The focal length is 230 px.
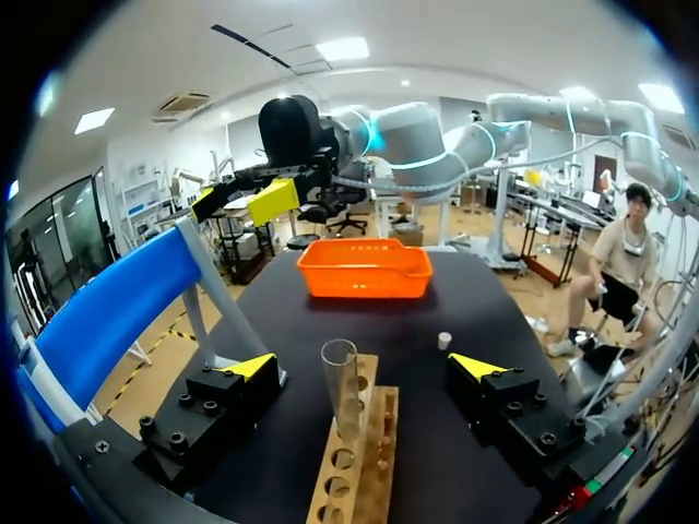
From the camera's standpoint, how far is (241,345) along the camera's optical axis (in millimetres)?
399

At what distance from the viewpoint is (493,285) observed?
541 mm

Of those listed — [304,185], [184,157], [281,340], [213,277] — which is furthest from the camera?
[184,157]

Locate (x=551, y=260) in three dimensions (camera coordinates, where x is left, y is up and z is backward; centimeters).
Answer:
(-244.9, 15.9, -224.1)

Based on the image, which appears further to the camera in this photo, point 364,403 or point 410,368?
point 410,368

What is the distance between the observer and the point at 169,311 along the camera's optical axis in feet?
5.565

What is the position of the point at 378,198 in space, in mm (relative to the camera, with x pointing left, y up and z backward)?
(-135, 565, -1691)

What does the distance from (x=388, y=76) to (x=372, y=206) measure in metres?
2.433

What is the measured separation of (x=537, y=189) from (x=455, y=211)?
69.73 inches

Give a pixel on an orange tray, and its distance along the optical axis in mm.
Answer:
(366, 270), 474 mm

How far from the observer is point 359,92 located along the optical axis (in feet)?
12.628

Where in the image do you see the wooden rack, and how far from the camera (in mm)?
(357, 471), 146 mm

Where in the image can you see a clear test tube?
[340,384]

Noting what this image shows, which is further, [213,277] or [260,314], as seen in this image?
[260,314]

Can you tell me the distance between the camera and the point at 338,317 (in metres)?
0.471

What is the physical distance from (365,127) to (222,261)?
2731 millimetres

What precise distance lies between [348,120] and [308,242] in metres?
1.752

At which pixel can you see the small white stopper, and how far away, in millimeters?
(445, 342), 363 millimeters

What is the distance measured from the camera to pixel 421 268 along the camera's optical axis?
579 mm

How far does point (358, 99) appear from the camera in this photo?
13.385 ft

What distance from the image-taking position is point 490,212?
4.171m
